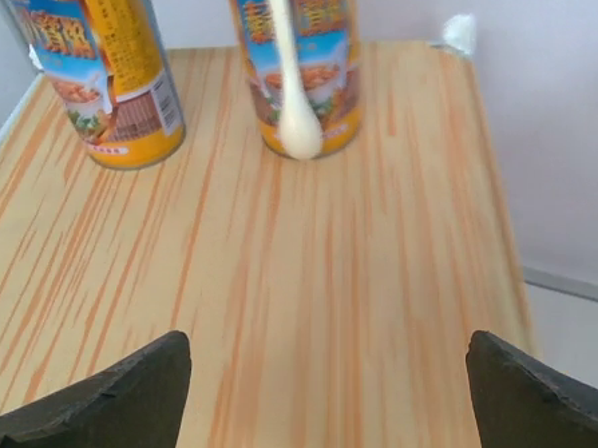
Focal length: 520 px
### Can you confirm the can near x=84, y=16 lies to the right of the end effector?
No

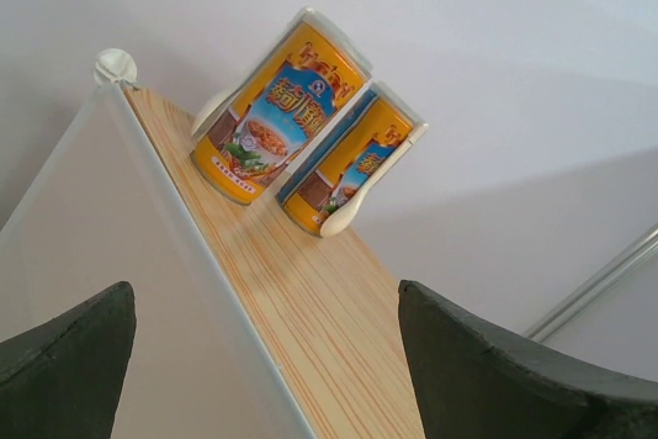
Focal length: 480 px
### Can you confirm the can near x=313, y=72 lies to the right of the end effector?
Yes

